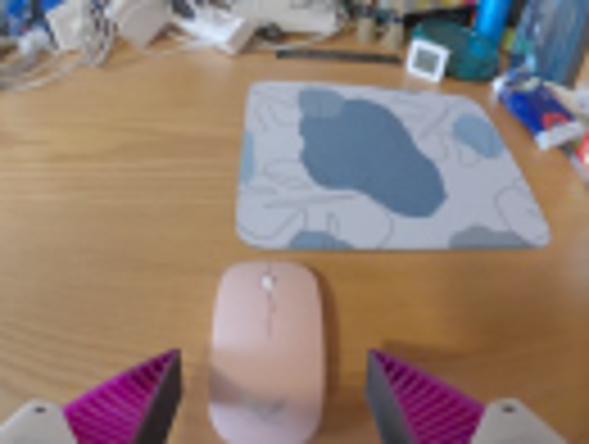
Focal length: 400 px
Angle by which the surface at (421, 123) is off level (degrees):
0
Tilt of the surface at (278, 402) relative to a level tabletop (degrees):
10
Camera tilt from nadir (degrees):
39
